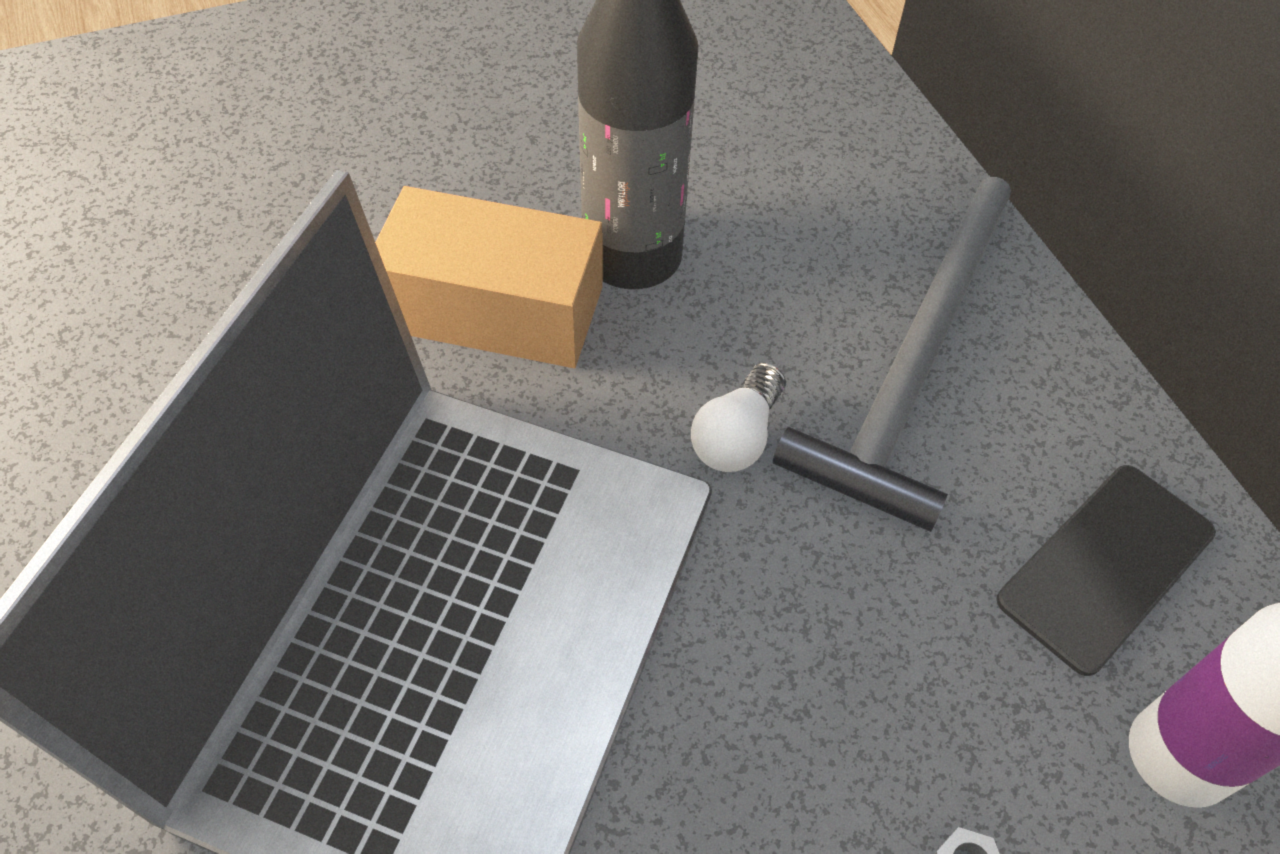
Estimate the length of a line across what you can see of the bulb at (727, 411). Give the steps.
Actual size ≈ 4.1 cm
Edge pixels: (705, 404), (766, 425)
Apparent size = √((766 − 705)² + (425 − 404)²) = 65 px
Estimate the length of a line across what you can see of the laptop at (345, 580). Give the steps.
Actual size ≈ 30.2 cm
Edge pixels: (140, 420), (599, 779)
Apparent size = √((599 − 140)² + (779 − 420)²) = 583 px
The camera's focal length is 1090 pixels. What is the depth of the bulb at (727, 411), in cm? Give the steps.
Depth = focal length × actual size / apparent size = 1090 × 4.1 / 65 = 68.8 cm
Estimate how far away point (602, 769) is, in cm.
60.6
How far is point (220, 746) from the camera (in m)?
0.60
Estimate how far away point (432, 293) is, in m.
0.74
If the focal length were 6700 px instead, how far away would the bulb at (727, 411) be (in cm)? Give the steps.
Depth = focal length × actual size / apparent size = 6700 × 4.1 / 65 = 422.6 cm
